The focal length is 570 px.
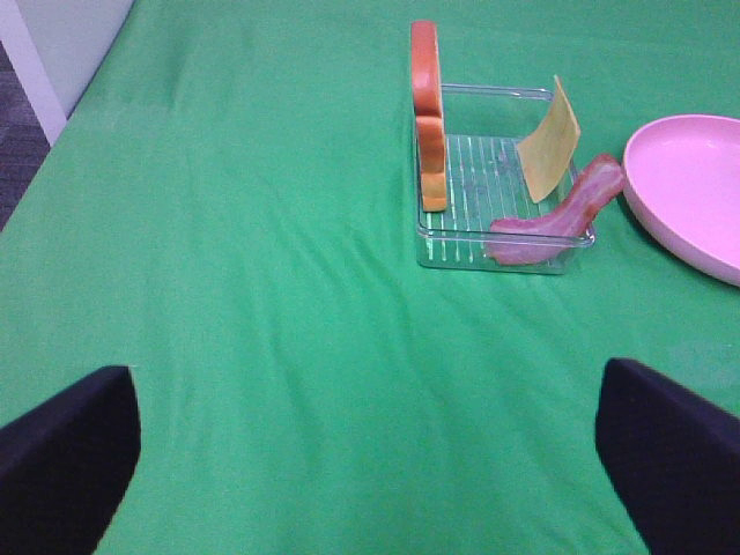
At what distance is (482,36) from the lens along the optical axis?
2.304 ft

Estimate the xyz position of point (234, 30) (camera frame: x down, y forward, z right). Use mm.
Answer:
(-263, 681, -159)

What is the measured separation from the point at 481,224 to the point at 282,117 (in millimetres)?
233

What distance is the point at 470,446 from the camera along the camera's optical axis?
370 millimetres

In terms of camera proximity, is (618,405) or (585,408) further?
(585,408)

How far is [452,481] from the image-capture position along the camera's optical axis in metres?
0.35

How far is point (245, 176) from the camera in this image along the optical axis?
0.52 metres

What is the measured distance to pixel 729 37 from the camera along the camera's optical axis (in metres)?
0.73

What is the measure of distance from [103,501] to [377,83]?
0.57 meters

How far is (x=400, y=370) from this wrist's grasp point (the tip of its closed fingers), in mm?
287

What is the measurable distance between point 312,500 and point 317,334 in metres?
0.12

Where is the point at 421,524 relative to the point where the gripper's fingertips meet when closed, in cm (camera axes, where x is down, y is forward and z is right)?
(12.8, 21.7, 3.2)

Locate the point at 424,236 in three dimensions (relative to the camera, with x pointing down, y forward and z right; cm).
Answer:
(-1.2, 45.2, 4.5)

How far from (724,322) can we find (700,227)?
9.7cm

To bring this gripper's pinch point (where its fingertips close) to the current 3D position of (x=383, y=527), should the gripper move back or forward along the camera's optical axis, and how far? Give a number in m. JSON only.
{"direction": "forward", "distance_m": 0.215}

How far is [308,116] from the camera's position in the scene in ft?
1.92

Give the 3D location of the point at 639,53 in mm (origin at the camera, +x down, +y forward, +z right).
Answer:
(-238, 693, 327)

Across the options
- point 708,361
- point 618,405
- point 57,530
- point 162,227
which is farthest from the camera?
point 162,227

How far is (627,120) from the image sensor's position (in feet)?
1.99

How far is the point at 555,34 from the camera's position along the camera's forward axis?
28.07 inches

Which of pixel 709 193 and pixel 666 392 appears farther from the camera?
pixel 709 193

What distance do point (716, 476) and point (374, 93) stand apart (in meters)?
0.57

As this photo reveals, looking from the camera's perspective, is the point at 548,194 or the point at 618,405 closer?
the point at 618,405

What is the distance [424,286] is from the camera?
45.1cm

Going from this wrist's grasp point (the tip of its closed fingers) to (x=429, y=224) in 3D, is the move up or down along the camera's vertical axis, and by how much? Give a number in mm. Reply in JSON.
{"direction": "up", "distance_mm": 55}

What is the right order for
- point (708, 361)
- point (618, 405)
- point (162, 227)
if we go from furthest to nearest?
point (162, 227) → point (708, 361) → point (618, 405)

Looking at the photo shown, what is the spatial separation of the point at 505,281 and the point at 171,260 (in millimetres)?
267
